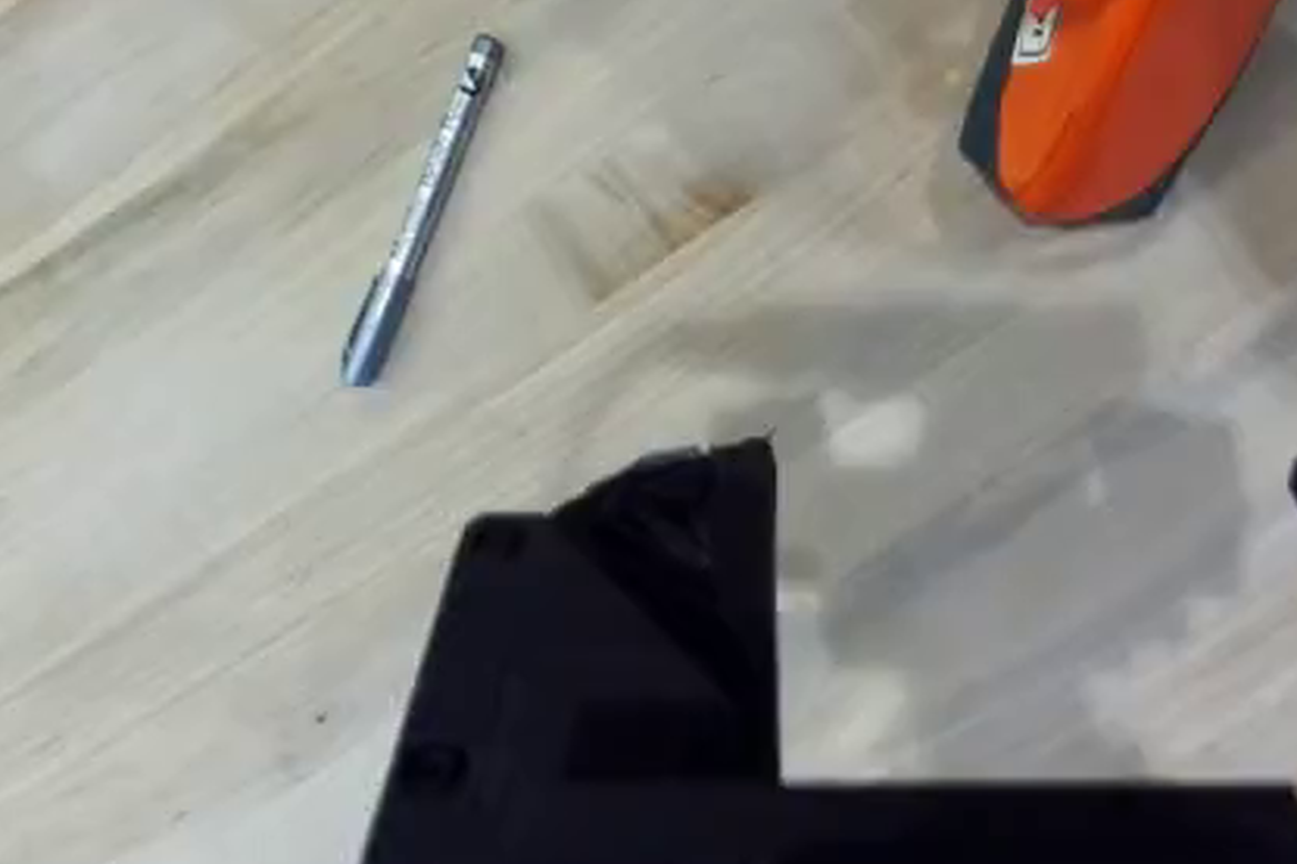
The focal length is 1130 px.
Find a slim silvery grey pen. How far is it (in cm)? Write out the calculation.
Pixel: (425, 210)
Opposite edges: (353, 384), (492, 36)
Apparent size = sqrt((492 - 353)**2 + (384 - 36)**2) = 375 px
Physical size ~ 14.3 cm
Distance from the camera = focal length * physical size / apparent size = 1130 * 14.3 / 375 = 43.1 cm
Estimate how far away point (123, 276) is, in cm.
44.7
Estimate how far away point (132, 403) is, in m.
0.446
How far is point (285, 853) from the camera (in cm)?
43.9
